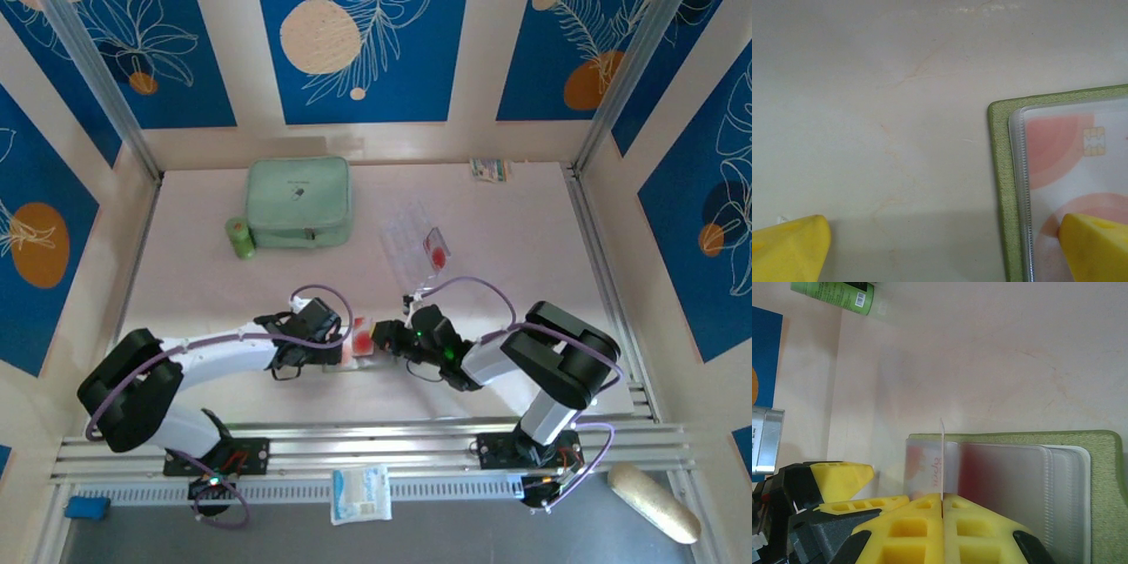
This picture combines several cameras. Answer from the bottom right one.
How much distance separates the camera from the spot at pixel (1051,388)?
About 3.9 inches
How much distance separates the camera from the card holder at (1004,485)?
About 4.3 inches
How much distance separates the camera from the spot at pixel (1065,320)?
About 3.8 inches
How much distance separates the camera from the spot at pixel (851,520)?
About 5.1 inches
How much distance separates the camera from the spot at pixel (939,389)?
About 6.8 inches
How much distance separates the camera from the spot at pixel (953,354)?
About 6.4 inches
